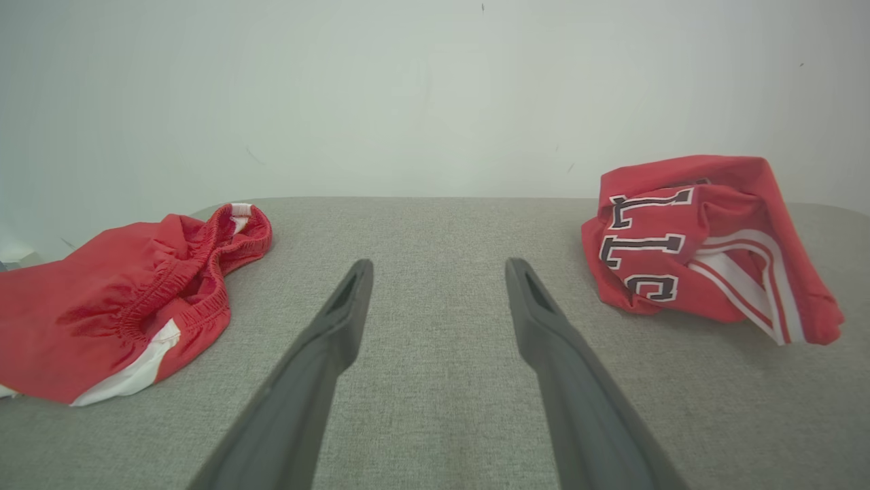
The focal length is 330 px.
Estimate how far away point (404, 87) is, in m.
0.56
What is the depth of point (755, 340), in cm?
23.6
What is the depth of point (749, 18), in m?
0.51
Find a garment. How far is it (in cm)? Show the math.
Location: (693, 247)
Opposite edges: (703, 315), (738, 157)
Size in pixels = √((738 - 703)² + (315 - 157)²) = 162 px
Actual size ≈ 11.1 cm
Depth = focal length × actual size / size in pixels = 330 × 11.1 / 162 = 22.6 cm
